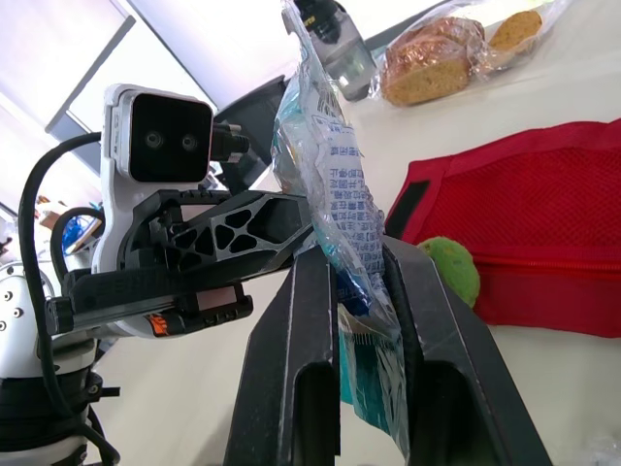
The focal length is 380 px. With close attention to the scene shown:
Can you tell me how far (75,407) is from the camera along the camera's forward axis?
244mm

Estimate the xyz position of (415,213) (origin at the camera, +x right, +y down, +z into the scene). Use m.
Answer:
(0.095, -0.020, 0.349)

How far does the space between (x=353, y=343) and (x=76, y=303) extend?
0.103 metres

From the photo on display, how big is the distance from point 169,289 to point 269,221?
0.053 meters

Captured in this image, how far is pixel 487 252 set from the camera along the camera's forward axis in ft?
0.857

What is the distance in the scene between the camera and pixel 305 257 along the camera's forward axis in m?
0.080

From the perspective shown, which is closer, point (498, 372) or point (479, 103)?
point (498, 372)

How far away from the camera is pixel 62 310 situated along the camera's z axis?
0.426ft

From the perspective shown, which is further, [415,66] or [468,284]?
[415,66]

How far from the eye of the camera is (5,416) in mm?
220

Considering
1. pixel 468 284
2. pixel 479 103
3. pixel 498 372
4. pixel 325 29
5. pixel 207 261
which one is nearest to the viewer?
pixel 498 372

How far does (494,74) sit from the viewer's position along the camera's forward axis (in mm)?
440

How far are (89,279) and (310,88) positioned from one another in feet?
0.355

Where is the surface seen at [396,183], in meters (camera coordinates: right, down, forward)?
(0.091, -0.056, 0.413)

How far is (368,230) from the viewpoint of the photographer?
3.06 inches

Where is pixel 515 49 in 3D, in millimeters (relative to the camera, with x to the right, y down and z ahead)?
(224, -204, 413)

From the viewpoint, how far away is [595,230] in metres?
0.225

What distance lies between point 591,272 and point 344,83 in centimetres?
53.0

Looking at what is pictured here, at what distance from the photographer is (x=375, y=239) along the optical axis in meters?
0.078

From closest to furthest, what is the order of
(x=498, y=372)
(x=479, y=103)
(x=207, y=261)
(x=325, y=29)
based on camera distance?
1. (x=498, y=372)
2. (x=207, y=261)
3. (x=479, y=103)
4. (x=325, y=29)

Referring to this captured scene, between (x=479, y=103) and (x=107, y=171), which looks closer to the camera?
(x=107, y=171)
